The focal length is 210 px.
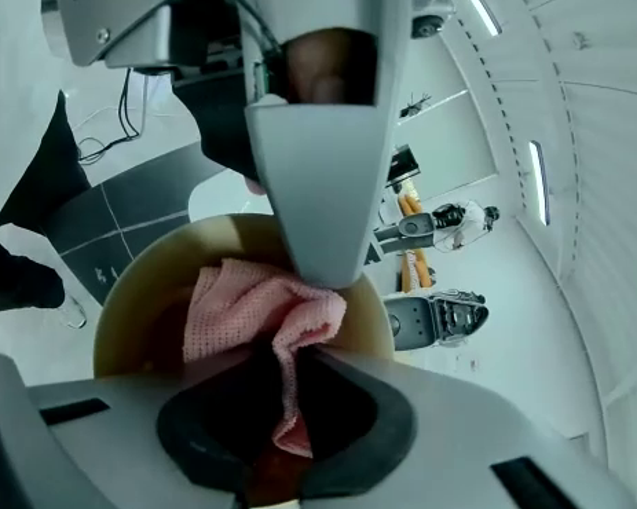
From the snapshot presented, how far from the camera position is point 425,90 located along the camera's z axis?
109.09 inches

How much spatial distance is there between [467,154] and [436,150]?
58.2cm

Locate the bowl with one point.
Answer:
[146, 286]

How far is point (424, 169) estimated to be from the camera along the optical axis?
366.7 centimetres

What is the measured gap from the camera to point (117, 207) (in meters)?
0.226

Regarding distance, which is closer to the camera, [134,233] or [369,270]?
[134,233]

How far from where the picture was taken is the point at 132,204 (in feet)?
0.808

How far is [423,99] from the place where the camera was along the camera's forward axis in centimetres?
285.9

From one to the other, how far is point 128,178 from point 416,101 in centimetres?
420.2

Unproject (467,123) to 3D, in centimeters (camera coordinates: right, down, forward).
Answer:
(267.6, -222.1, 287.8)

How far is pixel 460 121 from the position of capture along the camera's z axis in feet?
9.556

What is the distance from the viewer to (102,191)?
20.8cm

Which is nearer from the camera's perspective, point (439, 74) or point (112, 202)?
point (112, 202)

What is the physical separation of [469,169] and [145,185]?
4662mm

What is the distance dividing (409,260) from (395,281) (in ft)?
1.470

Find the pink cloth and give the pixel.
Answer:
(249, 297)

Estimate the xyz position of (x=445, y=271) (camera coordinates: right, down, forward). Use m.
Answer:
(2.443, 0.354, 3.766)

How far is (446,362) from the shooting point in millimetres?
2427
